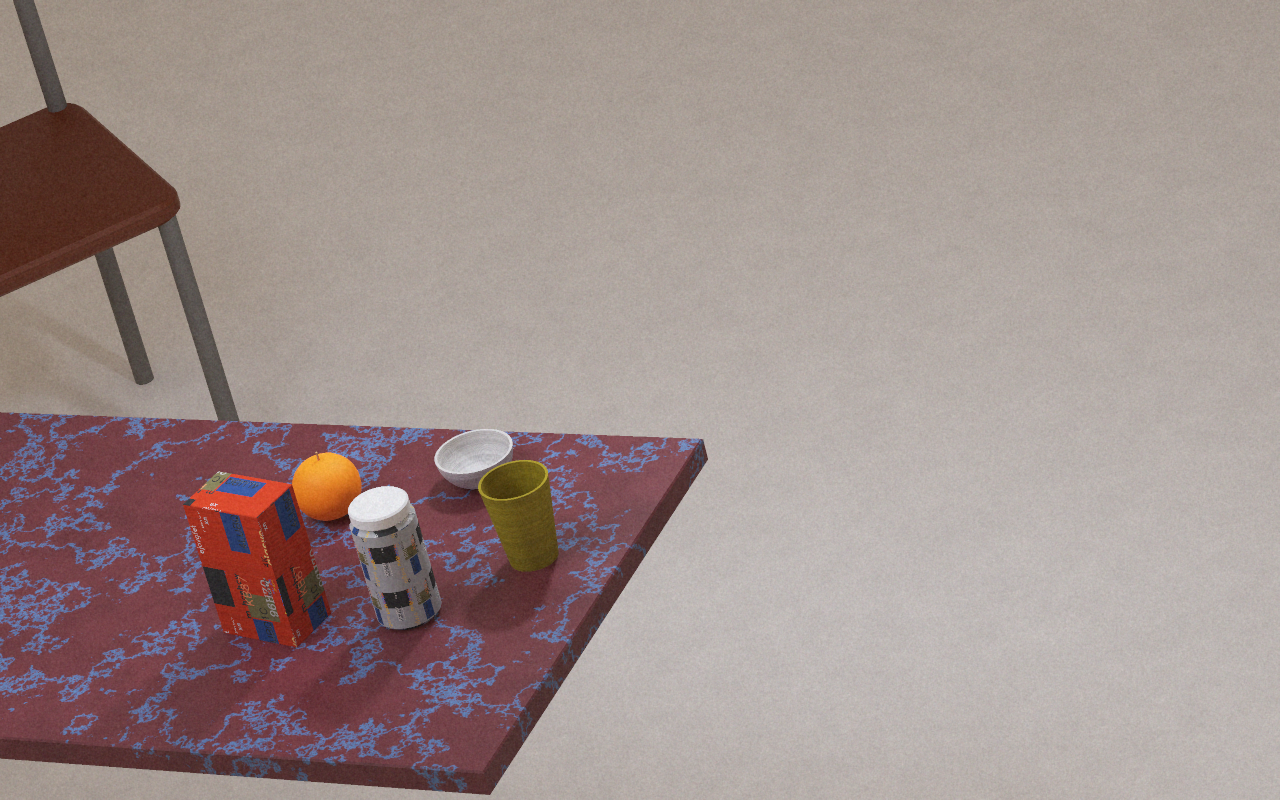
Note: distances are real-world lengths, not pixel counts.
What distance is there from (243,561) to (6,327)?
7.808 feet

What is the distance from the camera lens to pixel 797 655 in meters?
6.123

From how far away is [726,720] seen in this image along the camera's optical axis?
603.7 centimetres

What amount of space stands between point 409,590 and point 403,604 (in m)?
0.017

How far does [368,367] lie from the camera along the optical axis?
6.974 meters

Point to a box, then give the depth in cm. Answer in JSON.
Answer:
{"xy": [257, 558], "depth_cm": 499.9}

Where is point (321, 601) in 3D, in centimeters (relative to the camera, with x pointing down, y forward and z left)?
(21.0, 507.0, 33.3)

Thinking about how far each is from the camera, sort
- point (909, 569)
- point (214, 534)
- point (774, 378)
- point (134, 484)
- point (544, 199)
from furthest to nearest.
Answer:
point (544, 199) > point (774, 378) > point (909, 569) > point (134, 484) > point (214, 534)

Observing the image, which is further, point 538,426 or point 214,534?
point 538,426

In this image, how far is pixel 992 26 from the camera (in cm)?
744.1

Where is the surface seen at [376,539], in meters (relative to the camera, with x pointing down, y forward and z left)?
(0.143, 4.965, 0.269)

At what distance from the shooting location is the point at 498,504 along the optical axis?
16.474 ft

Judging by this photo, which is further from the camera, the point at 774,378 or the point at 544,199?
the point at 544,199

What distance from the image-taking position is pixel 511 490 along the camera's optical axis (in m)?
5.086

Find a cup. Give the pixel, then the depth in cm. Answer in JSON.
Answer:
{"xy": [522, 513], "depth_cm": 502.5}

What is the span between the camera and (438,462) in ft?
17.179

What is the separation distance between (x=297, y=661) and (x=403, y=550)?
168 millimetres

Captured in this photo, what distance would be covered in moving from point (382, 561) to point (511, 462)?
190 mm

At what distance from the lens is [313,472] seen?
5.209 metres
